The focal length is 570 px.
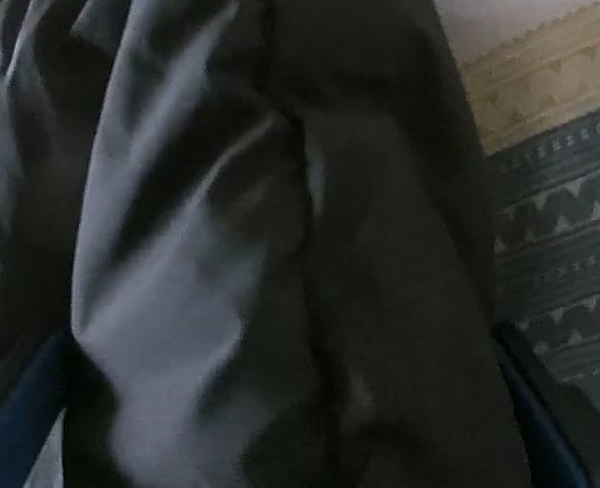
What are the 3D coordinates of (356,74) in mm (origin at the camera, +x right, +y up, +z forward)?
(10, 28, 93)

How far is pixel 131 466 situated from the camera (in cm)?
8.5

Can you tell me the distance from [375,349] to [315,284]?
0.012 metres

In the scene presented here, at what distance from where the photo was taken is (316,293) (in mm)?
80

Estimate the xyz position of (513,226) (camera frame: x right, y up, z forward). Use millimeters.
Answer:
(43, 3, 110)

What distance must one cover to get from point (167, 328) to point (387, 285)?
0.110 feet

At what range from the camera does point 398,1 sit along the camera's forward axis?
98mm

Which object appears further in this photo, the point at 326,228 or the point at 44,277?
the point at 44,277

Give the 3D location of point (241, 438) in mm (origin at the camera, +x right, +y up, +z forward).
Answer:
(-7, -26, 74)

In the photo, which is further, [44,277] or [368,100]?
[44,277]

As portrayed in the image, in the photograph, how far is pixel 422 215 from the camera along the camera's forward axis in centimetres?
8.9

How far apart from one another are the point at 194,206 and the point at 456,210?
0.044 metres

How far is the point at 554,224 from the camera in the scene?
105 millimetres

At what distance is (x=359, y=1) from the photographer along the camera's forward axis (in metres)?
0.096

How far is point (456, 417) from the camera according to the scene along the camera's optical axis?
0.077 meters

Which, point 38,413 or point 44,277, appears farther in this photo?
point 44,277

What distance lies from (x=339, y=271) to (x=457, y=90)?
4.3cm

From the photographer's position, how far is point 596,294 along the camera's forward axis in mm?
99

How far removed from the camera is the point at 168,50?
9.3 cm

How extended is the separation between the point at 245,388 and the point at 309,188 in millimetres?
31
